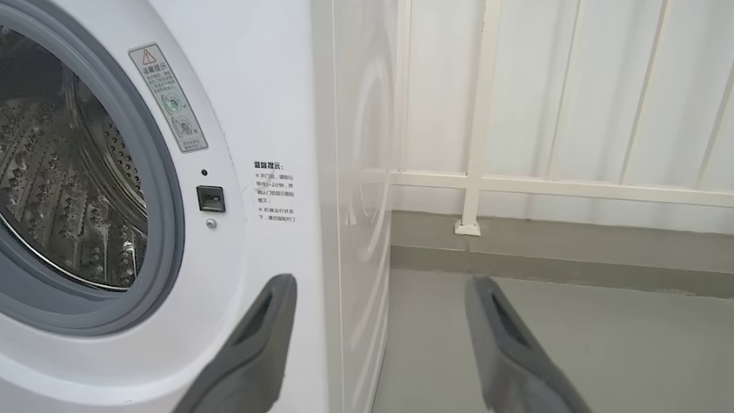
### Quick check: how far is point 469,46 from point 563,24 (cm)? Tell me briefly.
They're about 23.6 centimetres apart.

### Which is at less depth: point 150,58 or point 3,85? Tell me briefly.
Point 150,58 is closer.

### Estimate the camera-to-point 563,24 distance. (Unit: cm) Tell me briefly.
Its depth is about 106.0 centimetres.

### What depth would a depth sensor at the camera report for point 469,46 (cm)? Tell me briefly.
109.5 centimetres or so.

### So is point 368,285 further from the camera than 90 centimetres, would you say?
No

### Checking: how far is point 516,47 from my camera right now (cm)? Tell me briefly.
Close to 109.8 centimetres.

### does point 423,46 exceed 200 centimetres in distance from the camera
No

